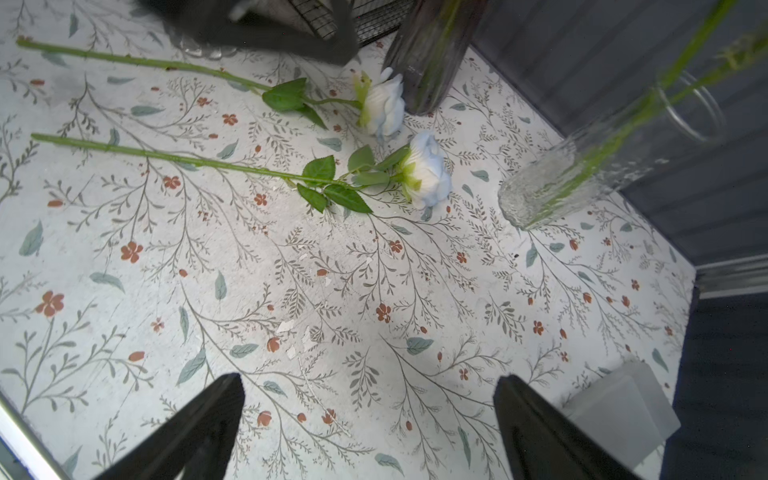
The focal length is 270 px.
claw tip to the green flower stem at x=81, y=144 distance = 358 millimetres
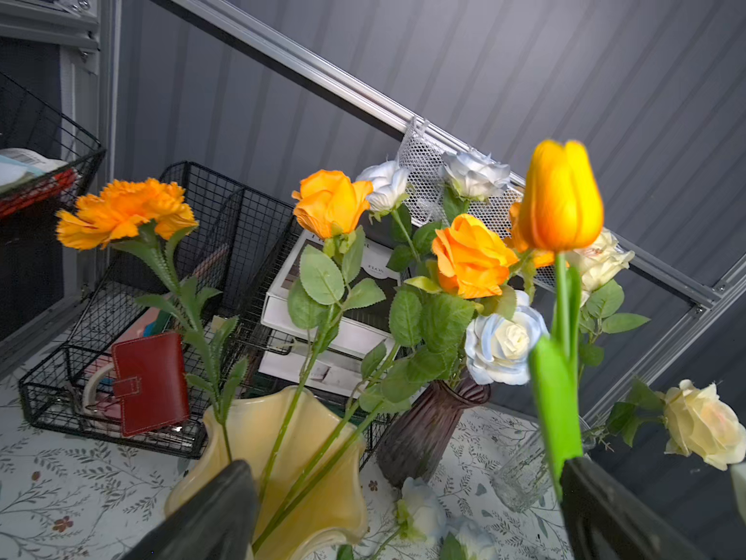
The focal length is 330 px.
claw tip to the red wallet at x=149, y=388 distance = 433 millimetres
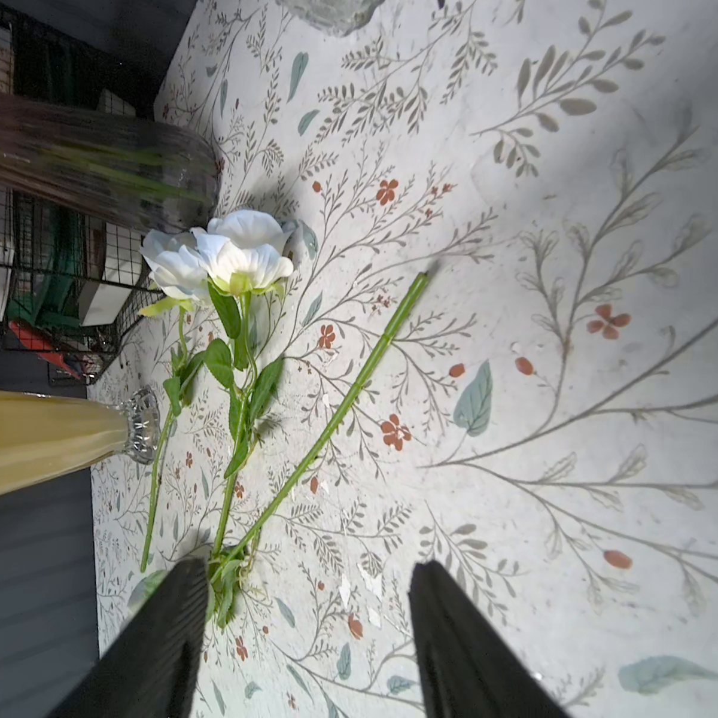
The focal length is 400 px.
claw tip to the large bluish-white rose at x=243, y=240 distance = 215 millimetres
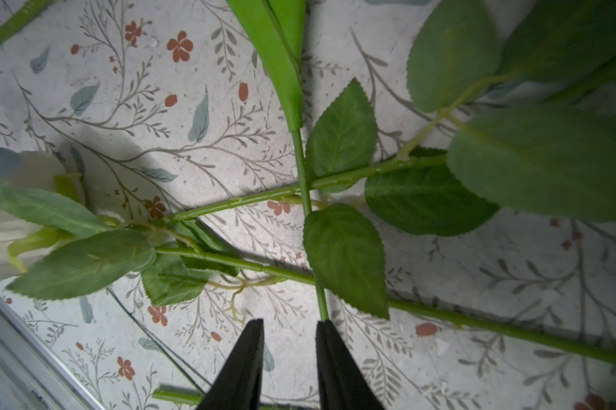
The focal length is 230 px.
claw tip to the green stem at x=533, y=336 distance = 114 millimetres
